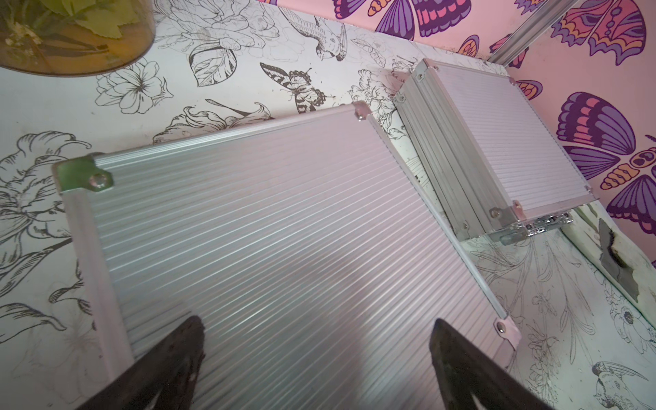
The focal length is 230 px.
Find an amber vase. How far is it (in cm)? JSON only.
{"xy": [60, 37], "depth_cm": 17.1}
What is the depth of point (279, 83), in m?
0.267
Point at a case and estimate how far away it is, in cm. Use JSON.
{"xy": [509, 182], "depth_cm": 23.7}
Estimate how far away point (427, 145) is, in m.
0.295
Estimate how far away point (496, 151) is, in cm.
25.6
